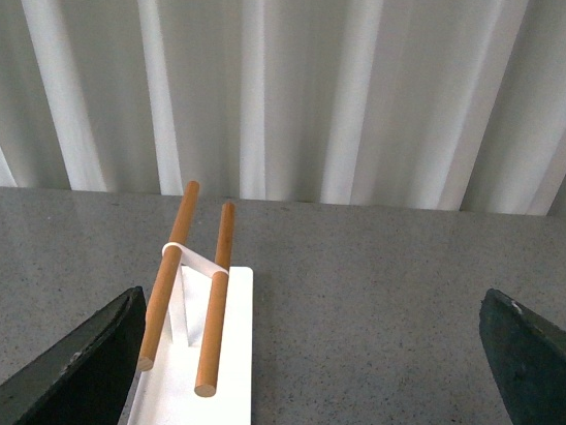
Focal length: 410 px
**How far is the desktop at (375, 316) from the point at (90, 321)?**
43.9 cm.

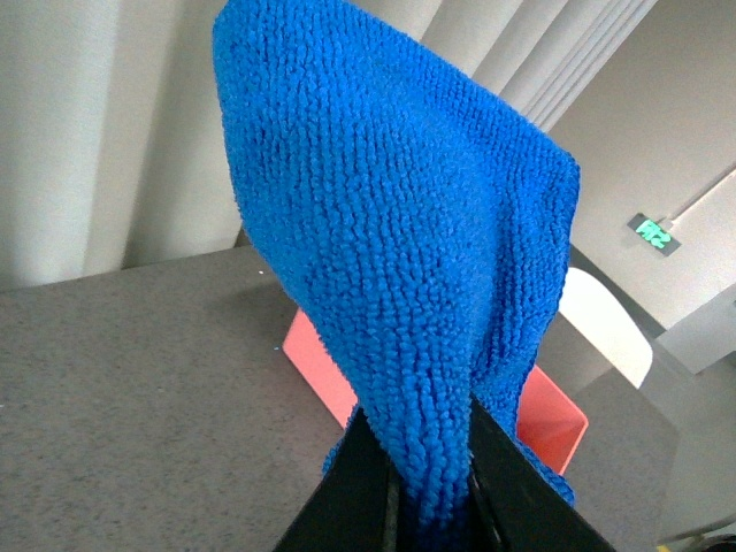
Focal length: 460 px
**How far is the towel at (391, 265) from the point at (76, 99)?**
37.1 cm.

